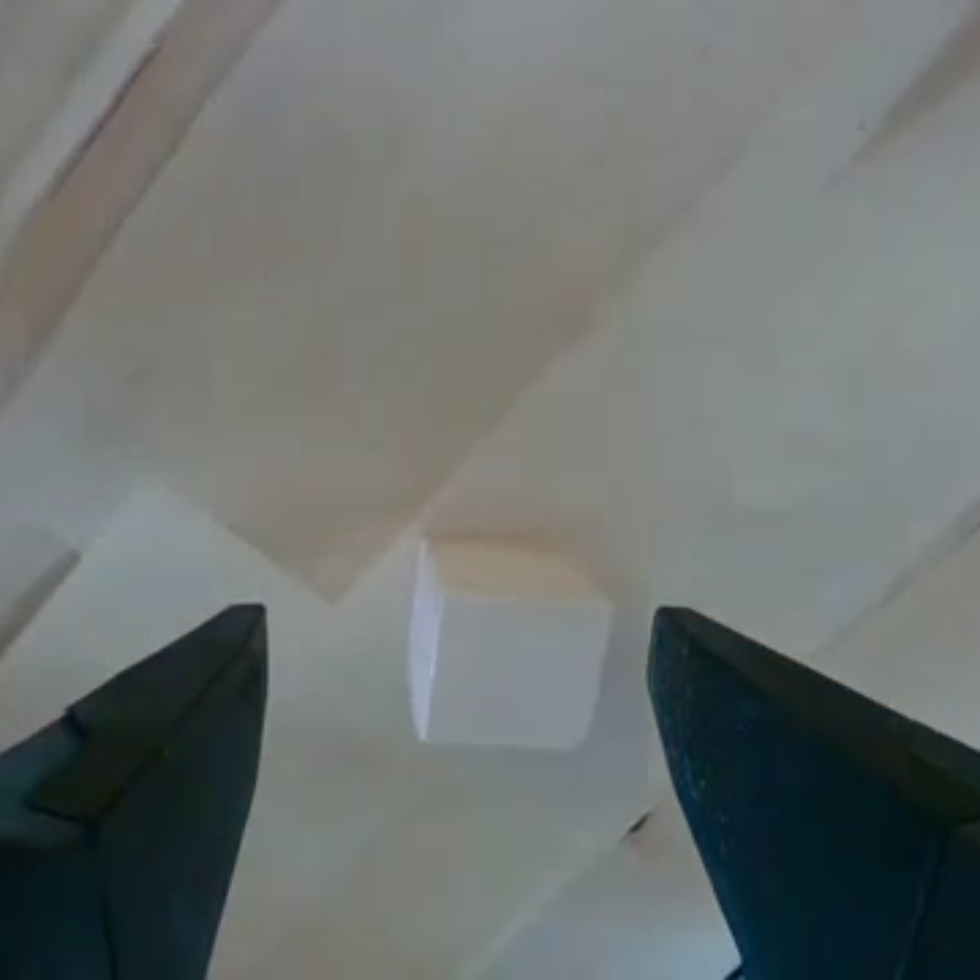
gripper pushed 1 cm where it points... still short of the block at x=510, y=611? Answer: Yes
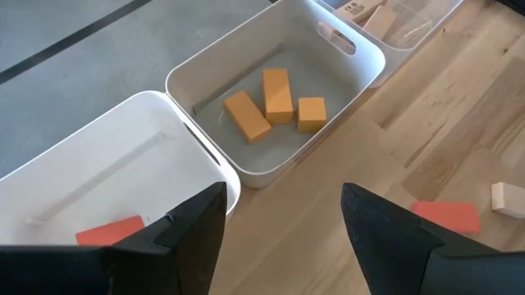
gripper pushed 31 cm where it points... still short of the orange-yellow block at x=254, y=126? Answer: No
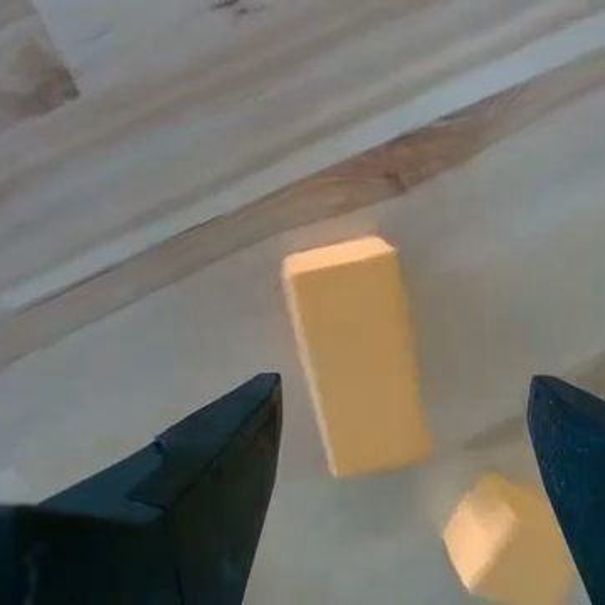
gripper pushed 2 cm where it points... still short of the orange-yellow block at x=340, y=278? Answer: Yes
